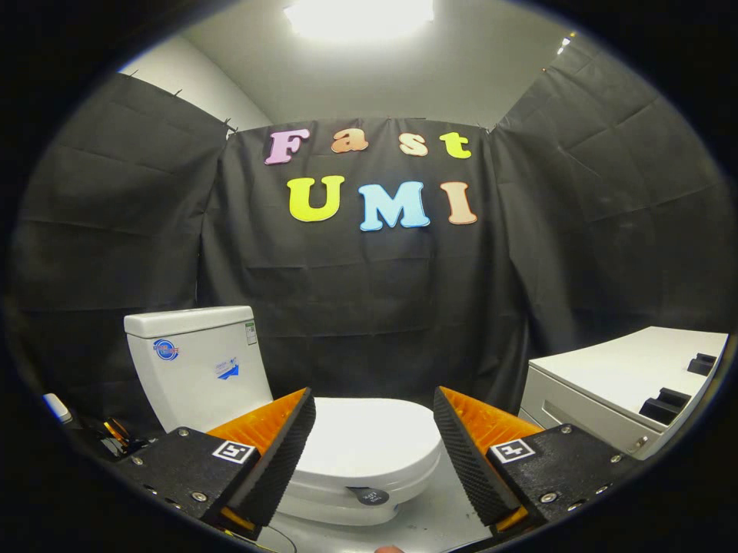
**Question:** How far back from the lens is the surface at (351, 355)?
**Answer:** 1.08m.

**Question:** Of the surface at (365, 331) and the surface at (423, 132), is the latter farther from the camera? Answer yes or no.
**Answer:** Yes.

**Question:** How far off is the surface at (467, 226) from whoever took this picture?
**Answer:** 1.19m.

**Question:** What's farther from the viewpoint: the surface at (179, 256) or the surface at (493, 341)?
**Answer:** The surface at (493, 341).

